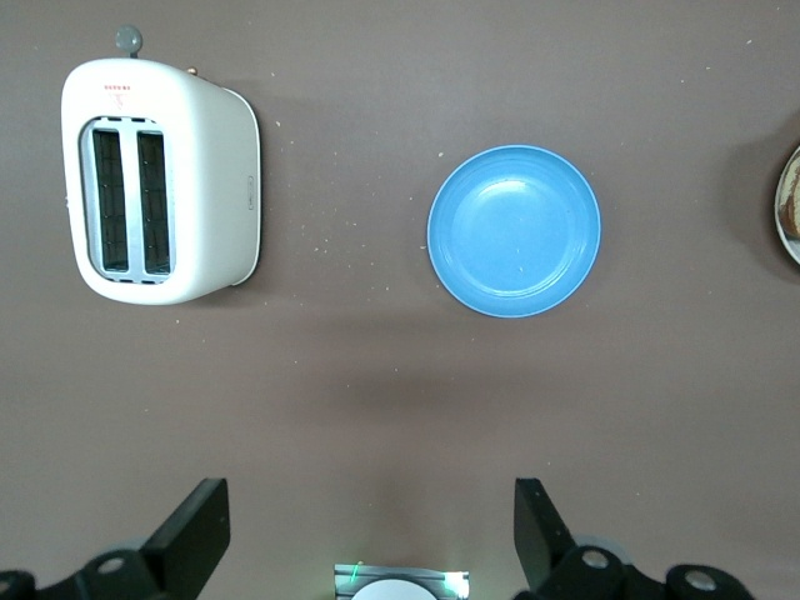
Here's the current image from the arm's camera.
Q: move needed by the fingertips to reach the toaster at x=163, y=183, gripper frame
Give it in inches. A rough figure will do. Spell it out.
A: Left by nine inches, up by six inches, forward by thirteen inches.
